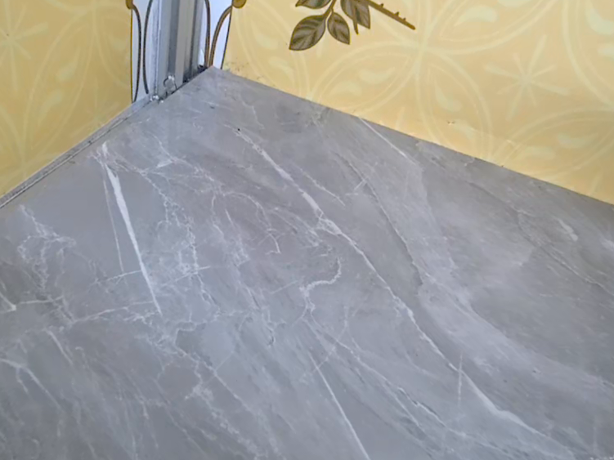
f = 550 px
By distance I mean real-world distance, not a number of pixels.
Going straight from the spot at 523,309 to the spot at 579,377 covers 2 inches.
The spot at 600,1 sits 18 inches from the camera.
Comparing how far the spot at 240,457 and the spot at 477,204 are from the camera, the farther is the spot at 477,204.
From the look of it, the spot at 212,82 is 20 inches from the camera.
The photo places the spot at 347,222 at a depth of 15 inches.
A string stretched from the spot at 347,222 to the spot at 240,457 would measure 7 inches.
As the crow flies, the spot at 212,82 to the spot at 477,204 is 10 inches.
